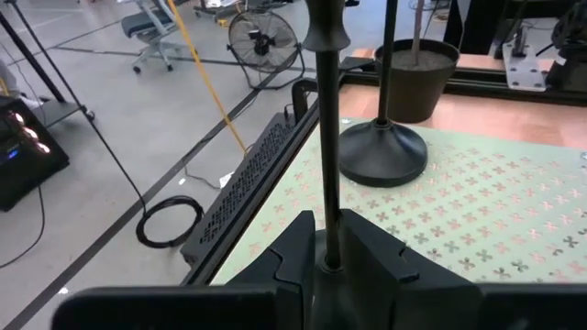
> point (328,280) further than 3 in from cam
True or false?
True.
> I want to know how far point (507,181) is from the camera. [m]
0.19 m.
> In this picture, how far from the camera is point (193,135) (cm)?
205 cm.
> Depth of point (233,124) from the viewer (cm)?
209 cm.
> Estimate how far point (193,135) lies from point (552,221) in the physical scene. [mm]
2081 mm.
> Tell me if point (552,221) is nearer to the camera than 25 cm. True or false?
True.
